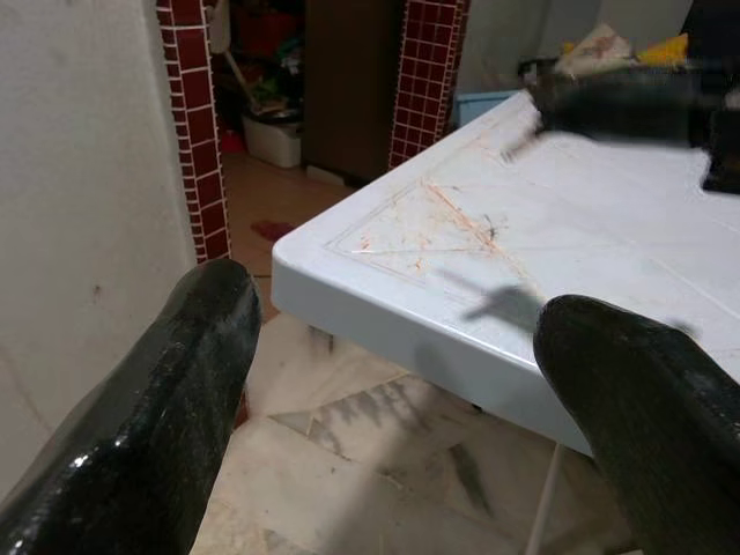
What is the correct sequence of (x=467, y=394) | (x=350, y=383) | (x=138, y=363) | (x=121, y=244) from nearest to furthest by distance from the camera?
1. (x=138, y=363)
2. (x=467, y=394)
3. (x=121, y=244)
4. (x=350, y=383)

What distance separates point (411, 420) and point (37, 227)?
0.791m

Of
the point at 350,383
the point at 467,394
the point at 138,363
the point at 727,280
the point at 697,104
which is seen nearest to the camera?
the point at 138,363

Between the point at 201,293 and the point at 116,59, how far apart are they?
0.611m

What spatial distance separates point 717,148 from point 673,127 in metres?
0.016

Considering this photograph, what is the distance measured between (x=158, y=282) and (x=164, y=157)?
0.638 feet

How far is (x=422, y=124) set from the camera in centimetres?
140.1

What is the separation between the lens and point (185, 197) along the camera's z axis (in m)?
0.696

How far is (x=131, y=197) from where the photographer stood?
25.17 inches

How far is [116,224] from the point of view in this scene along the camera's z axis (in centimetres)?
63.6

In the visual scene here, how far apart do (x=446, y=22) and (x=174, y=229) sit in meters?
0.954

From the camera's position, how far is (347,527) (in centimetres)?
84.9

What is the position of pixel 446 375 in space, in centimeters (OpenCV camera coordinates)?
(4.4, 5.8, 26.8)

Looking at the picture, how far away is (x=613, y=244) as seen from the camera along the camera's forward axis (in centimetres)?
35.4

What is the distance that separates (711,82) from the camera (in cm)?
16.4

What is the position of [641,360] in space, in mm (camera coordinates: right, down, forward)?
(41, 13, 71)

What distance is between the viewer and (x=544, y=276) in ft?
1.000

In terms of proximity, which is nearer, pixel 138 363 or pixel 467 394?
pixel 138 363

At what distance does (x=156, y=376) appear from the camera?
0.062 metres

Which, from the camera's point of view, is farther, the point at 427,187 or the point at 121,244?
the point at 121,244

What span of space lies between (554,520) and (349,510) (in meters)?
0.395

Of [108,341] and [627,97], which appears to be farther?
[108,341]

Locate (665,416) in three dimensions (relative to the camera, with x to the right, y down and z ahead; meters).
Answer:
(0.042, 0.020, 0.065)
